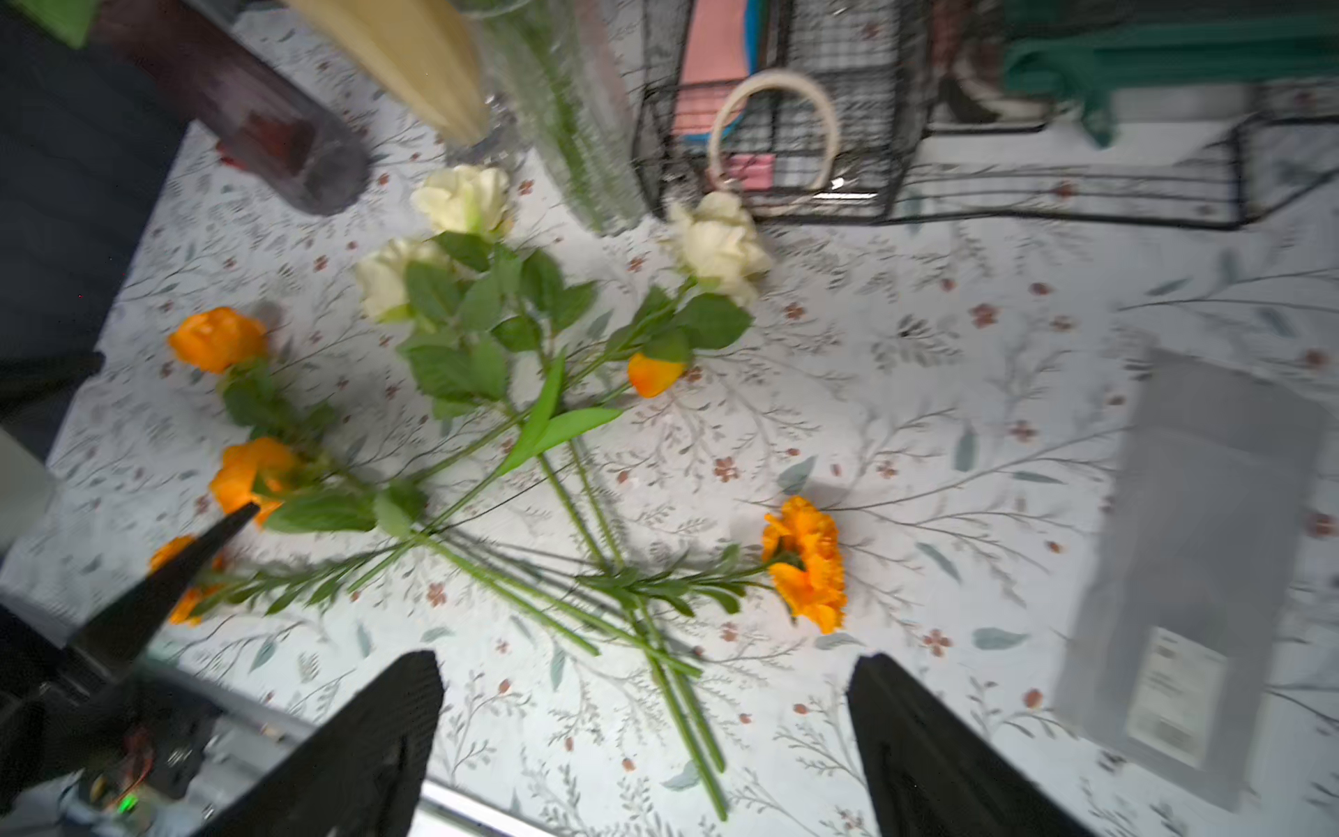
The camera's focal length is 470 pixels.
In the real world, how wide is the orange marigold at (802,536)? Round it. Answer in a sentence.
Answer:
The orange marigold at (802,536) measures 0.04 meters across.
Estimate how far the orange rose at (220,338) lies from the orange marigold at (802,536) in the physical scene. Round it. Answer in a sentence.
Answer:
The real-world distance between the orange marigold at (802,536) and the orange rose at (220,338) is approximately 0.54 meters.
